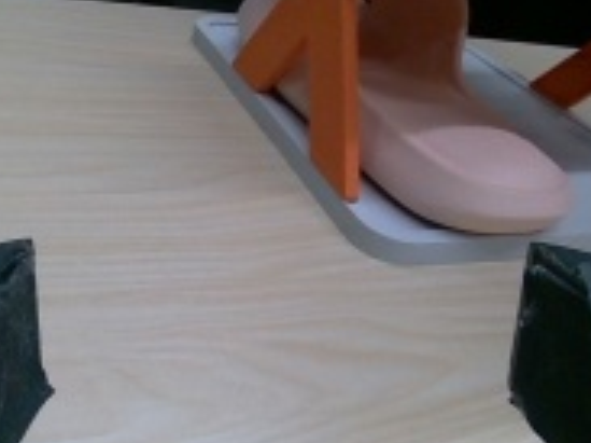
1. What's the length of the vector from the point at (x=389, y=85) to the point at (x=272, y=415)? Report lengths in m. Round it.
0.21 meters
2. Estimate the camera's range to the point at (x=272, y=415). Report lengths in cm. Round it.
22 centimeters
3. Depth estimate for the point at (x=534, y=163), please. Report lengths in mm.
335 millimeters
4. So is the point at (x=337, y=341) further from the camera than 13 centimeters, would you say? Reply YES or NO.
YES
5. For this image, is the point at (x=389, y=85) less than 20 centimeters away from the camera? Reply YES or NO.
NO
